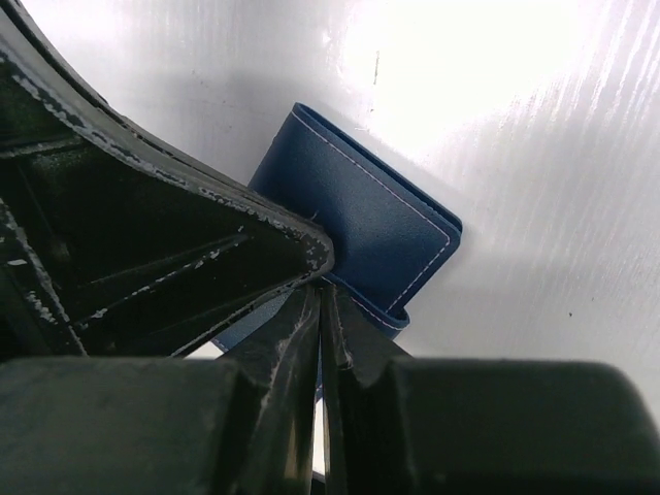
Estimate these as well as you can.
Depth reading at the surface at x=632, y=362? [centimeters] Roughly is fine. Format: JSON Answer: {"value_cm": 14}
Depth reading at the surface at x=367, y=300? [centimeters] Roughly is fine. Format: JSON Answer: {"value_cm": 15}
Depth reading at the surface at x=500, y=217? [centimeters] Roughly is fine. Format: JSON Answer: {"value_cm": 14}
